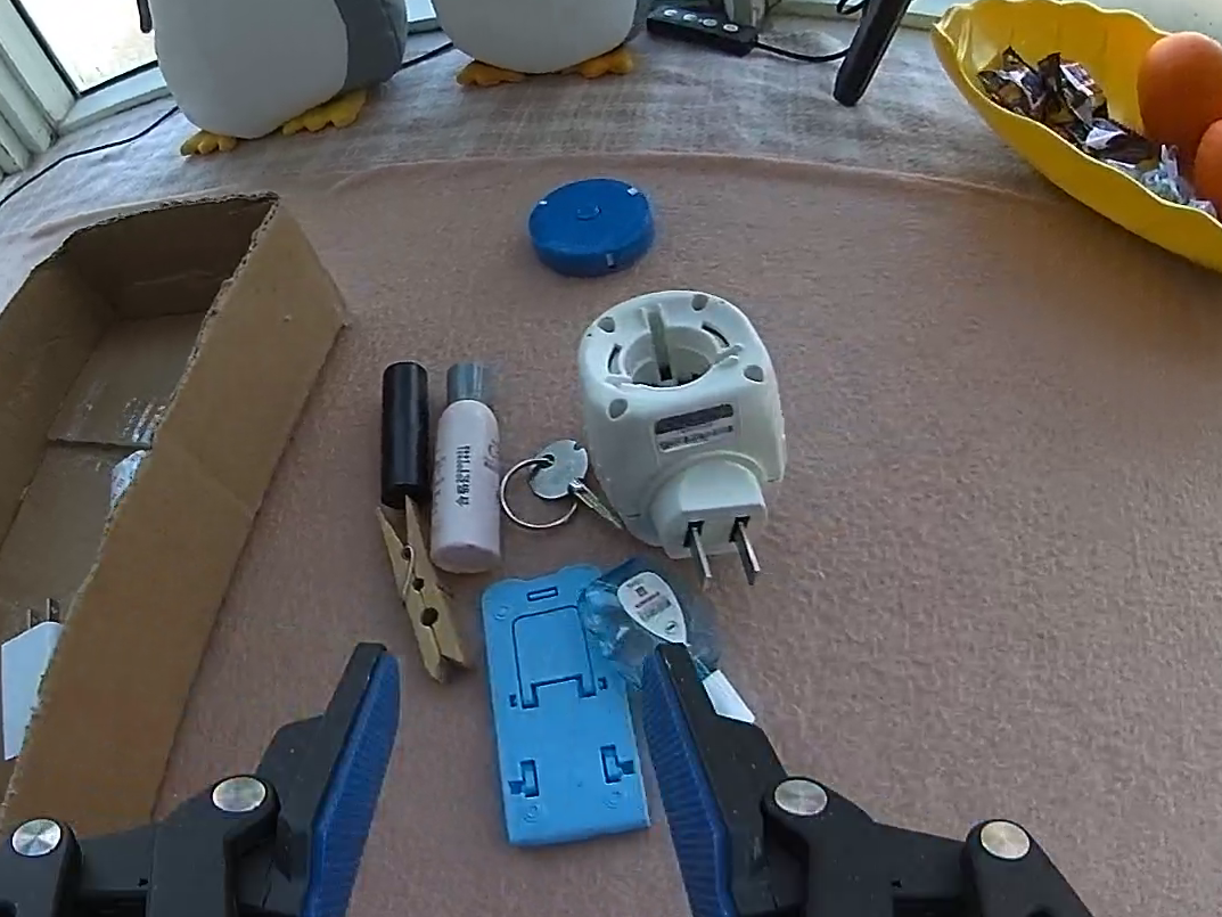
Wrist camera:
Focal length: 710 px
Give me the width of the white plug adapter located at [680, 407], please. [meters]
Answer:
0.051 meters.
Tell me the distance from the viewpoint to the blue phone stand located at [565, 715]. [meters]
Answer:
0.179 meters.
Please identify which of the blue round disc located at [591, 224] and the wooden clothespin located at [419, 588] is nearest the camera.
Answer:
The wooden clothespin.
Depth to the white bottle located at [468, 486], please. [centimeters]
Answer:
20.6 centimeters.
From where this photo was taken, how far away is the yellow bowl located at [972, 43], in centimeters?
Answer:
24.6 centimeters.
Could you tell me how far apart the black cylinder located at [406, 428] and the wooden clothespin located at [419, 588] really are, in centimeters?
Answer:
5.4 centimeters.
